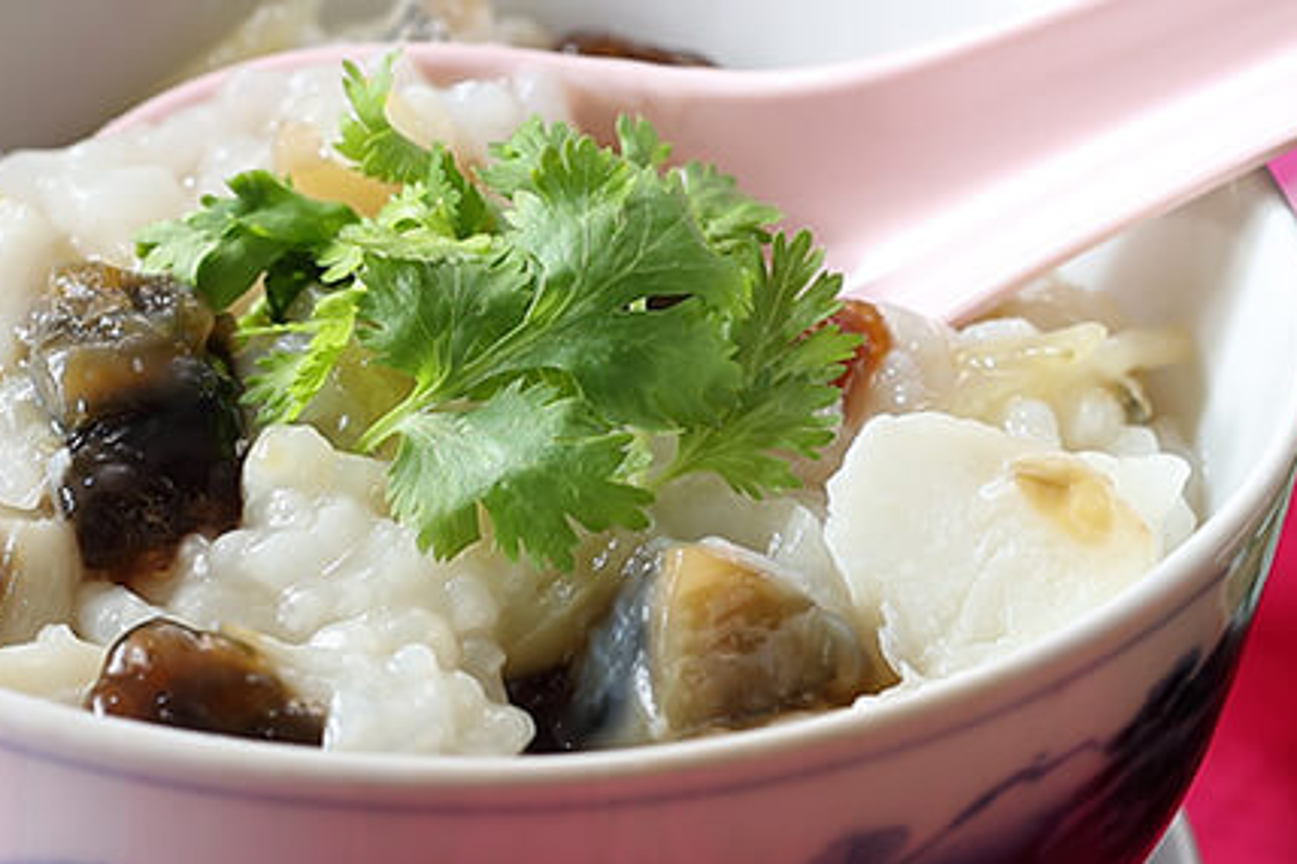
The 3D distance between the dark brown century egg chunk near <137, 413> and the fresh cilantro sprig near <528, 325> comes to 2.8 centimeters.
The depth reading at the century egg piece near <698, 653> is 26.5 centimeters.
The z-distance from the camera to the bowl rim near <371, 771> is 23.7 centimeters.
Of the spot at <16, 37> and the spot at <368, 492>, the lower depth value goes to the spot at <368, 492>.
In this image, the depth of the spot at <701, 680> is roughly 26.5 centimeters.
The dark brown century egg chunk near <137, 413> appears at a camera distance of 28.6 centimeters.
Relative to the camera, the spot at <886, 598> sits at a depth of 27.4 centimeters.
